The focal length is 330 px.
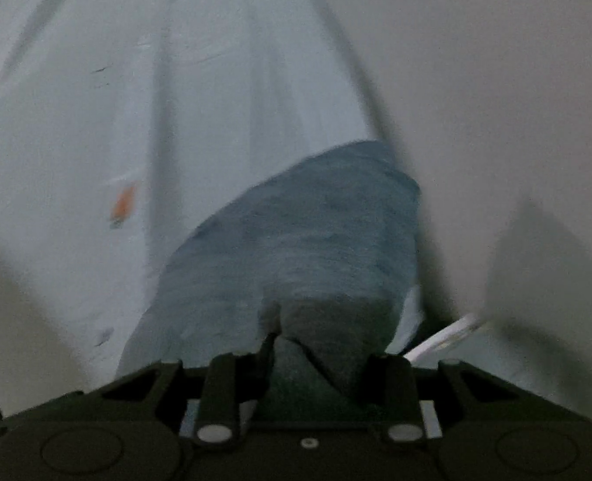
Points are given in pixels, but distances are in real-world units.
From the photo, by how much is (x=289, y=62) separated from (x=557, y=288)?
40.7cm

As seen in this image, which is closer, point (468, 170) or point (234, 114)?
point (468, 170)

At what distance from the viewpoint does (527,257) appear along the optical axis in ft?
0.88

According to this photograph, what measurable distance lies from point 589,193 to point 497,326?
0.23m

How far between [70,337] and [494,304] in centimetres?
58.0

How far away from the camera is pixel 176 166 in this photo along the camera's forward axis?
38.1cm

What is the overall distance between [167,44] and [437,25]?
14.85 inches

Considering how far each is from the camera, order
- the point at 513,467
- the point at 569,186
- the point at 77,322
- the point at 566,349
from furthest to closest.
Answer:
the point at 77,322 > the point at 566,349 > the point at 569,186 > the point at 513,467

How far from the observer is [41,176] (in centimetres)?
38.4

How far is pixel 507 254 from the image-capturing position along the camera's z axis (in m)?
0.29

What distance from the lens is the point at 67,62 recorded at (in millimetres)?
392

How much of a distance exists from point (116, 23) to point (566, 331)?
77.6 cm

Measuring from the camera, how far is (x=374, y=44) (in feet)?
0.98

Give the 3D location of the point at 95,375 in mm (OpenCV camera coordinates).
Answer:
(-294, 189, 374)

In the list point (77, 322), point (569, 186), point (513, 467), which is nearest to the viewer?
point (513, 467)

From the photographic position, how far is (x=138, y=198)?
1.254 feet

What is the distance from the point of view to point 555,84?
0.15 metres

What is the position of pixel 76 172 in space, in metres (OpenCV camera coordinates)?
(-0.322, -0.104, 0.389)

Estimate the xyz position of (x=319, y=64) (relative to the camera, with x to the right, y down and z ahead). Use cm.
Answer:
(2.6, -22.2, 36.6)

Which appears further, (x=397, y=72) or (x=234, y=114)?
(x=234, y=114)

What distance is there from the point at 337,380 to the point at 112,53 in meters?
0.56

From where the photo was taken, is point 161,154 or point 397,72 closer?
point 397,72

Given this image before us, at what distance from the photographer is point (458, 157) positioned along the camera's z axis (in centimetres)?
29.7
